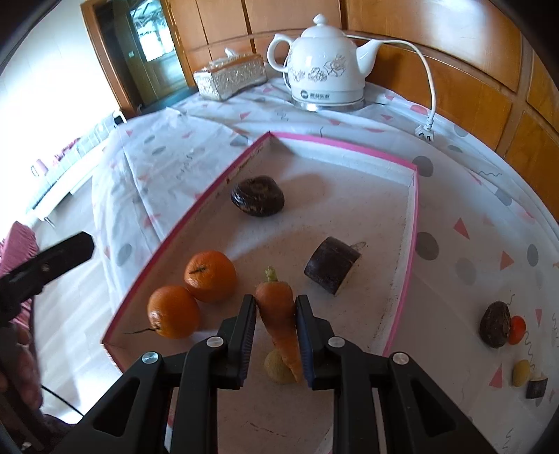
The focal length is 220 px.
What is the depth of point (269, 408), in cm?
11.5
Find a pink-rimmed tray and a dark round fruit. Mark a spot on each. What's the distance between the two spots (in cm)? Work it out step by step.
Pink-rimmed tray: pixel (412, 224), depth ≈ 14.9 cm
Dark round fruit: pixel (258, 201), depth ≈ 18.3 cm
Offset across the image ≈ 12.9 cm
Depth offset = 18.3 − 14.9 = 3.4 cm
Straight-line distance = √(offset across the image² + depth offset²) = √(12.9² + 3.4²) = 13.3 cm
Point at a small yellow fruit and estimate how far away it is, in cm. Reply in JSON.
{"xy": [278, 368], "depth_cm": 11.4}
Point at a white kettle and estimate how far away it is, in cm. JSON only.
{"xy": [323, 66], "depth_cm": 25.8}
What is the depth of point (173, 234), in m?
0.18
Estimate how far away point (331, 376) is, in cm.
6.2
